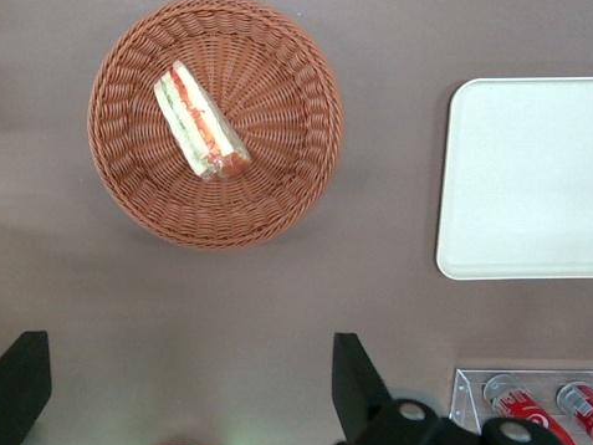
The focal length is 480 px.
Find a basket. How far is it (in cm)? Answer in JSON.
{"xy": [265, 72], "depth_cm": 57.6}
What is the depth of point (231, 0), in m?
0.518
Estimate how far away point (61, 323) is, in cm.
67.8
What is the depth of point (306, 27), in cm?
57.8
